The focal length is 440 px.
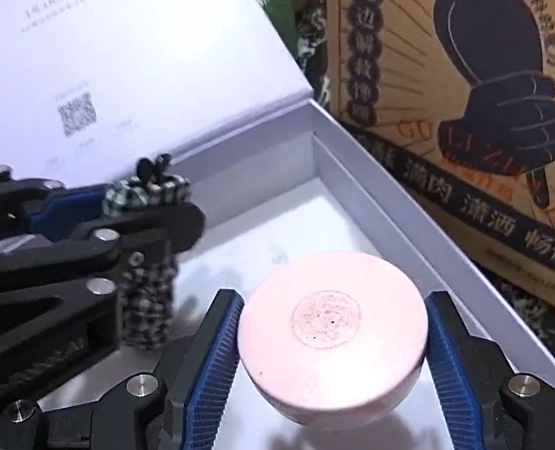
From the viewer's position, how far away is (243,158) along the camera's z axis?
21.3 centimetres

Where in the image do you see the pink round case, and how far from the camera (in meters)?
(333, 331), 0.106 meters

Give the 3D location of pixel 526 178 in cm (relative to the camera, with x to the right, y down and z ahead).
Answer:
(9.2, -1.6, 14.3)

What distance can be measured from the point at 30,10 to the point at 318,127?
0.630 feet

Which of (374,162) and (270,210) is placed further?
(270,210)

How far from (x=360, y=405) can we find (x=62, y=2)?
25.7 centimetres

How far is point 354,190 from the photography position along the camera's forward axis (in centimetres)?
20.5

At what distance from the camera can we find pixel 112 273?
115 millimetres

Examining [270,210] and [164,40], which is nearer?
[164,40]

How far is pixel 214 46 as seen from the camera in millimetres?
207

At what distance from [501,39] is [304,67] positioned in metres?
0.205

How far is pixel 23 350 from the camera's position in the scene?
0.077 meters

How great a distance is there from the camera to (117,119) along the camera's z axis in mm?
197

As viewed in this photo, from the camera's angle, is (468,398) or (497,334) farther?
(497,334)

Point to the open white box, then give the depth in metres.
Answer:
[414, 217], 0.164 metres

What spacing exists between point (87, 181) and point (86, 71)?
61 mm

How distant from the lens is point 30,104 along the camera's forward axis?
0.651ft

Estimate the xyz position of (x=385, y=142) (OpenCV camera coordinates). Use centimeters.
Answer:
(4.8, -3.7, 19.0)

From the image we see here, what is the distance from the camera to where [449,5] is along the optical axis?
12.1 cm
